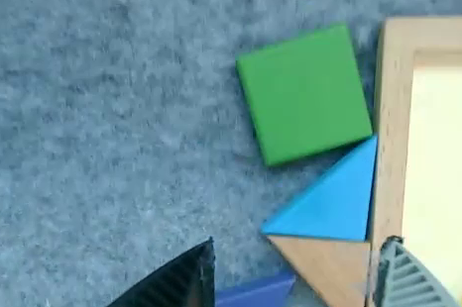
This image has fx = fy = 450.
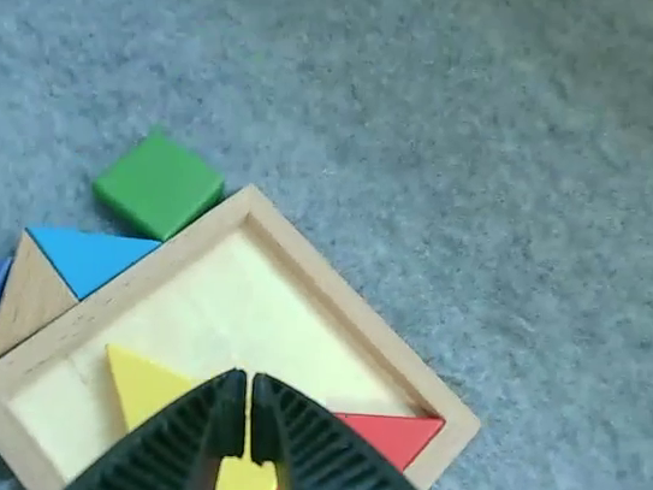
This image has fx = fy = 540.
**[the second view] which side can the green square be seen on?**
Left

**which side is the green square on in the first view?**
Right

